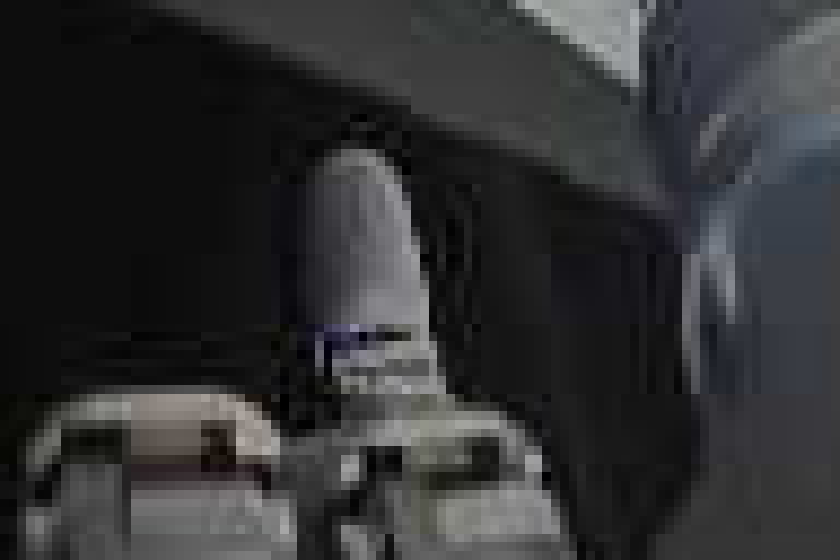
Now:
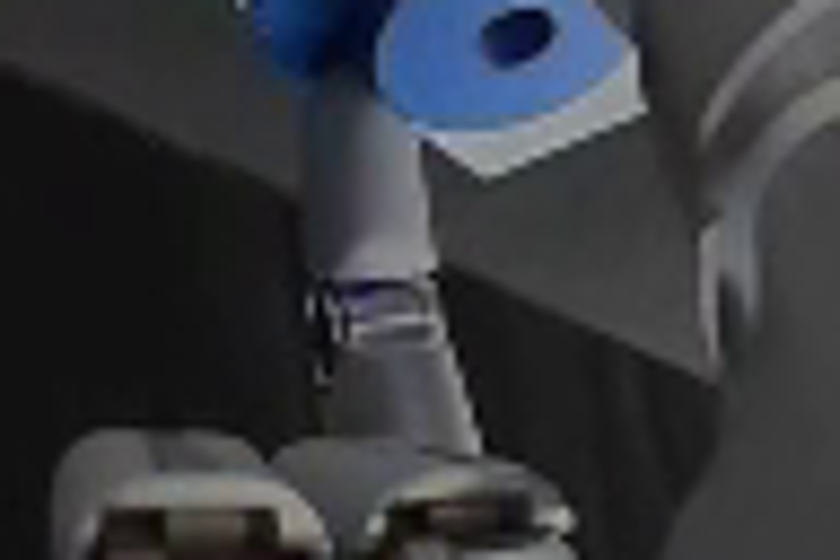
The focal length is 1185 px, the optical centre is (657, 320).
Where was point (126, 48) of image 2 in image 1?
[576, 128]
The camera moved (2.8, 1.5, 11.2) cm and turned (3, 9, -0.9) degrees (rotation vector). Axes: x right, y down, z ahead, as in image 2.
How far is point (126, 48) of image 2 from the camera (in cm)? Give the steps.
Match in image 1: (576, 128)
Lens distortion: too large to triangulate
Depth by eye: about 21.4 cm
